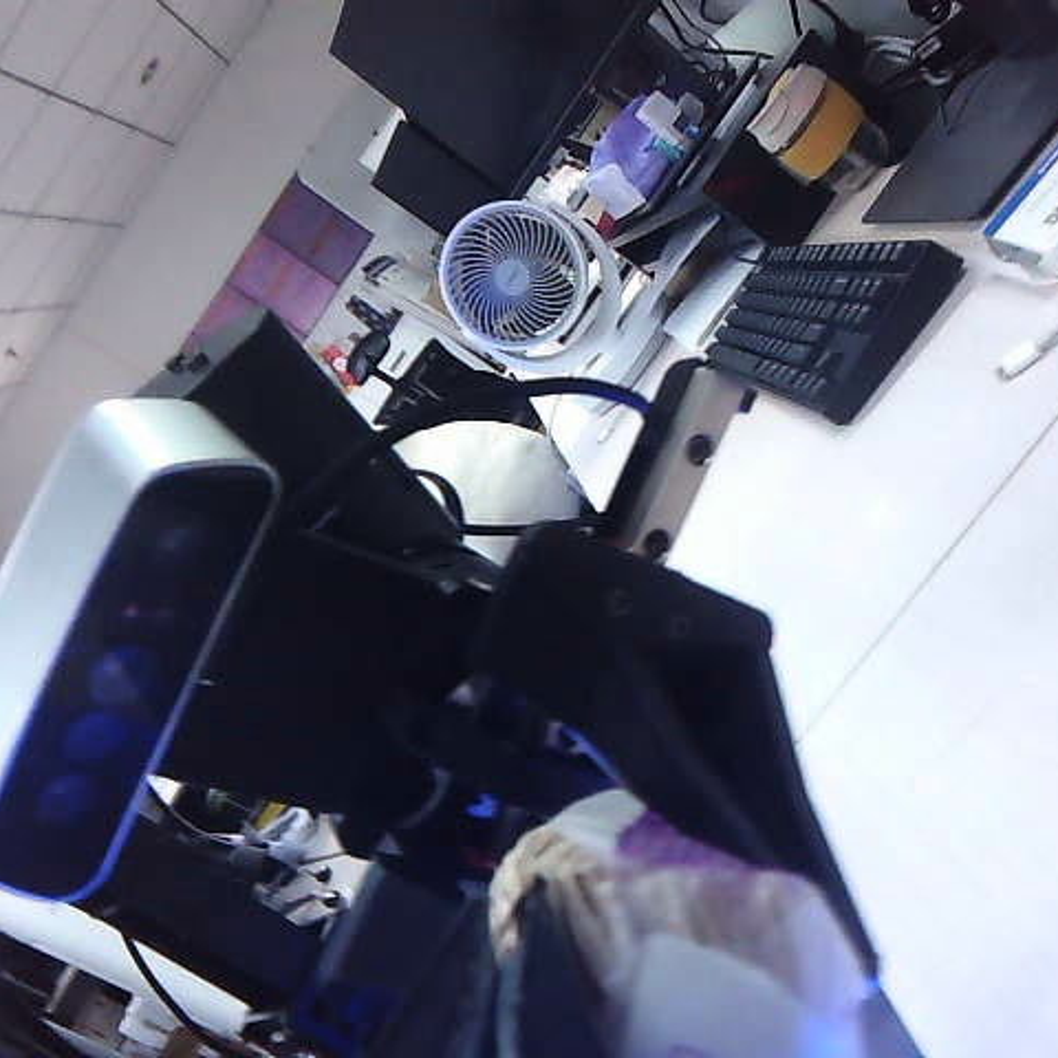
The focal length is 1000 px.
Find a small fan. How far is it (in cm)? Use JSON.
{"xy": [532, 281], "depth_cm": 137.8}
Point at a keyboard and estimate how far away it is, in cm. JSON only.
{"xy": [825, 318], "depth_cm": 76.4}
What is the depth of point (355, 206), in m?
5.303
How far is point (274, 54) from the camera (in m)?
5.170
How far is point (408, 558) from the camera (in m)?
0.243
